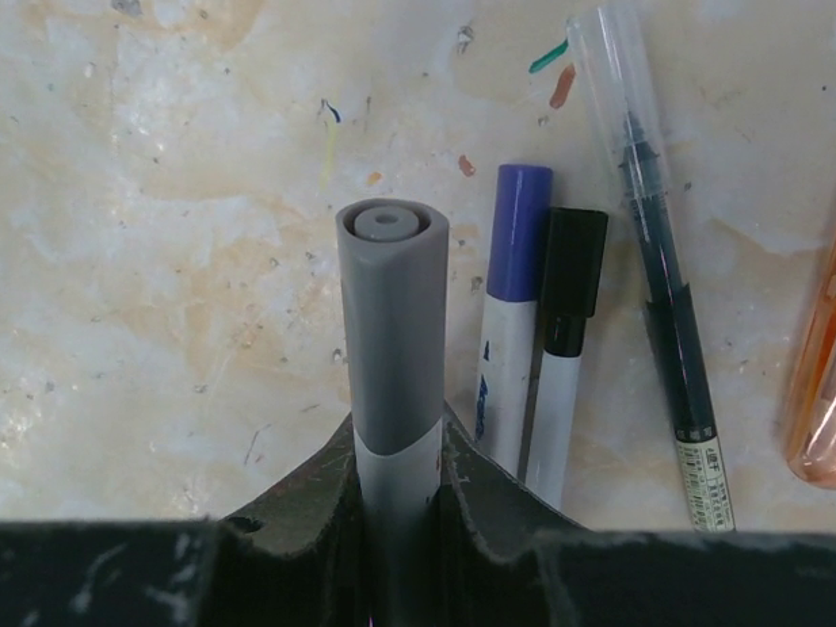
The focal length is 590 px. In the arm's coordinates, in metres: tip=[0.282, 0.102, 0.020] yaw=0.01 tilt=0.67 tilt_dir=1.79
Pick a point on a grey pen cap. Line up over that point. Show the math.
Grey pen cap: pixel (389, 230)
Going straight down, the gripper lands at: (409, 400)
Offset right in the image ~ 0.007 m (measured parallel to the ground, though from here the point appears left of the landing spot)
Offset up in the image ~ 0.048 m
Image right, in the arm's axes = (cos(yaw), sin(yaw)) = (cos(0.01), sin(0.01)) = (1.000, 0.010)
Image up, in the arm's axes = (-sin(yaw), cos(yaw)) = (-0.010, 1.000)
Move = offset right * image right + offset up * image up = 0.007 * (1.000, 0.010) + 0.048 * (-0.010, 1.000) = (0.007, 0.048) m
New position = tip + move = (0.282, 0.102) + (0.007, 0.048) = (0.289, 0.150) m
Distance to move = sqrt(0.007**2 + 0.048**2) = 0.049 m
Lined up before moving (within 0.02 m)? 0.049 >= 0.02, so no
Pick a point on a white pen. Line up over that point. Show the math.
White pen: pixel (526, 179)
Going straight down, the gripper lands at: (409, 400)
Offset right in the image ~ 0.029 m
Offset up in the image ~ 0.057 m
Image right, in the arm's axes = (cos(yaw), sin(yaw)) = (cos(0.01), sin(0.01)) = (1.000, 0.010)
Image up, in the arm's axes = (-sin(yaw), cos(yaw)) = (-0.010, 1.000)
Move = offset right * image right + offset up * image up = 0.029 * (1.000, 0.010) + 0.057 * (-0.010, 1.000) = (0.028, 0.057) m
New position = tip + move = (0.282, 0.102) + (0.028, 0.057) = (0.310, 0.159) m
Distance to move = sqrt(0.028**2 + 0.057**2) = 0.064 m
Lined up before moving (within 0.02 m)? 0.064 >= 0.02, so no
